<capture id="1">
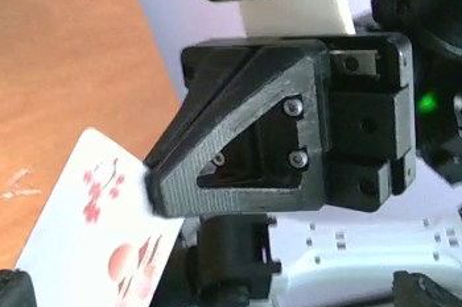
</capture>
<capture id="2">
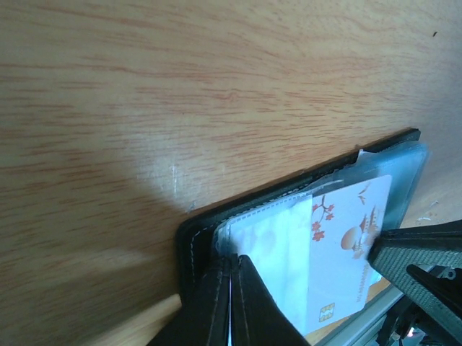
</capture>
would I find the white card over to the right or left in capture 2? Right
